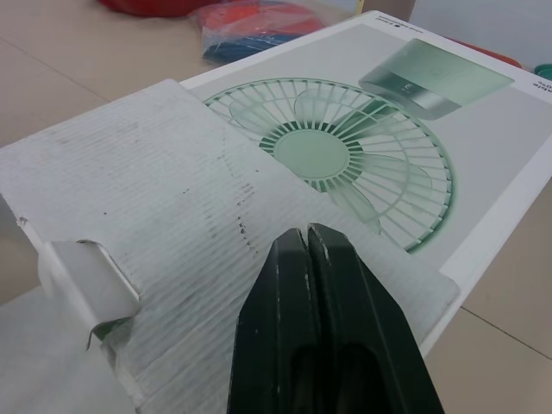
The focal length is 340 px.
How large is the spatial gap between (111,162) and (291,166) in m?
0.07

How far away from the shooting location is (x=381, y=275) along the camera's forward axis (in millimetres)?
100

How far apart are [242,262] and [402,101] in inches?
4.72

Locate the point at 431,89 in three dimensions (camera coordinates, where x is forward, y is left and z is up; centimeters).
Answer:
(17.8, -8.3, 6.2)

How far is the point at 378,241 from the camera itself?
4.27 inches

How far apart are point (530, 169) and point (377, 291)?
0.11m

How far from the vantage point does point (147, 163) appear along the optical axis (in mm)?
128

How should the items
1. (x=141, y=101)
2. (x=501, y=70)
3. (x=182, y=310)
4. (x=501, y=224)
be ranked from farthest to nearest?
(x=501, y=70) → (x=141, y=101) → (x=501, y=224) → (x=182, y=310)

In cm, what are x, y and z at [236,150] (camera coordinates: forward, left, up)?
(13.6, 1.6, 2.2)

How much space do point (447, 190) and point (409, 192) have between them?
15mm

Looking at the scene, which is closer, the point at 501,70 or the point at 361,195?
the point at 361,195

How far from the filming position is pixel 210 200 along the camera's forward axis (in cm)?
11.9

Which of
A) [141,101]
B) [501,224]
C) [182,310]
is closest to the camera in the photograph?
[182,310]

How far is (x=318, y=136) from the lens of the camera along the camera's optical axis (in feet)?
0.48

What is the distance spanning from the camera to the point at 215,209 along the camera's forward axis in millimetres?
117

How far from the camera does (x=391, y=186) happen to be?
129mm

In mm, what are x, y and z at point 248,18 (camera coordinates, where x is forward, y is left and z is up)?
(404, 32, 225)

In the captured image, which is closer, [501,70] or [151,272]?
[151,272]

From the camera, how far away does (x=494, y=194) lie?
0.13 meters

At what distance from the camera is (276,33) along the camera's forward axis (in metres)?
0.39

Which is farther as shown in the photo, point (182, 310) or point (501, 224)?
point (501, 224)

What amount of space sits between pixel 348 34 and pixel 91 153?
17.7 cm
